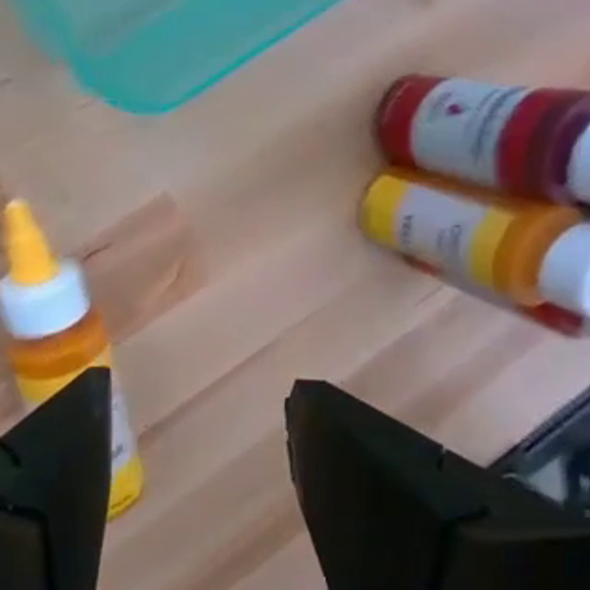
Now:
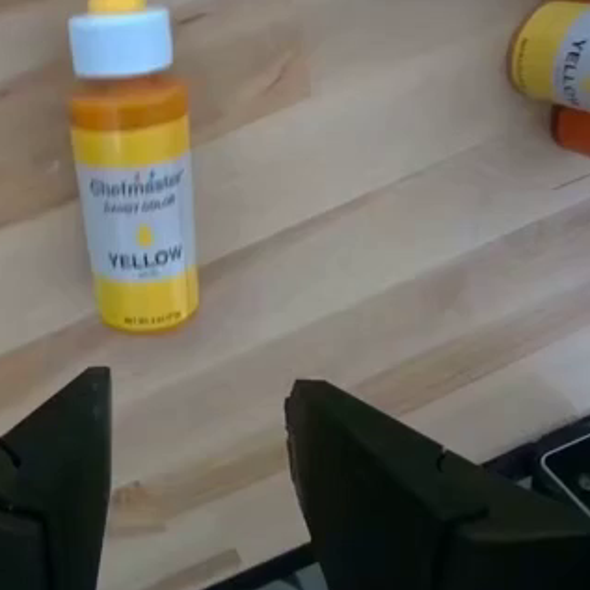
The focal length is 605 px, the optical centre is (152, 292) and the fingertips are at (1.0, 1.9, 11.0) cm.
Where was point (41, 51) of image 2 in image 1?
out of view
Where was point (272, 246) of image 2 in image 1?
[198, 401]
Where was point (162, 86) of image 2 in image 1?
[85, 329]
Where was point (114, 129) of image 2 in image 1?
[51, 376]
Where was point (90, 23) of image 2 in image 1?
[15, 298]
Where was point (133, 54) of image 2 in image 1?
[56, 316]
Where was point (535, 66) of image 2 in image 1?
[380, 229]
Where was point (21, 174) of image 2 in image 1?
out of view
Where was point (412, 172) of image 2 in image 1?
[301, 319]
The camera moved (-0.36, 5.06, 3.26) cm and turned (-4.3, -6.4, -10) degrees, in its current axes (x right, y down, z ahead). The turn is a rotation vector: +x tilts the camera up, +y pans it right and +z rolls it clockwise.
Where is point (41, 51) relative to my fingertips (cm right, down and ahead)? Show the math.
Same point in image 1: out of view, so can't triangulate
Estimated depth ≈ 17.6 cm
Right of the camera = (x - centre x) * depth / focal length = (41 - 152) * 17.6 / 605 = -3.2 cm
Down from the camera = (y - centre y) * depth / focal length = (51 - 292) * 17.6 / 605 = -7.0 cm
Offset = (right, down, depth) - fingertips = (-3.2, -7.0, 17.6) - (1.0, 1.9, 11.0) = (-4.2, -8.9, 6.6) cm
If I closed now, would that point be between the fingertips? no
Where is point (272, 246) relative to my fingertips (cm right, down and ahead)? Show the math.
Same point in image 1: (198, 401)
Lens distortion: small
Corrected for the turn = (198, 401) rotated by (4.3, 6.4, 10) degrees = (250, 368)
Parallax in y = 368 - 246 = 122 px
Pixels from centre = 368 - 292 = 76 px
Depth = (focal length * move down - pixels from centre * move ahead) / parallax = (605 * 5.06 - 76 * 3.26) / 122 = (3061.3 - 247.76) / 122 = 2813.54 / 122 = 23.1 cm
Right of the camera = (x - centre x) * depth / focal length = (272 - 152) * 23.1 / 605 = 4.6 cm
Down from the camera = (y - centre y) * depth / focal length = (246 - 292) * 23.1 / 605 = -1.8 cm
Offset = (right, down, depth) - fingertips = (4.6, -1.8, 23.1) - (1.0, 1.9, 11.0) = (3.6, -3.7, 12.1) cm
If I closed now, would that point be between the fingertips? no
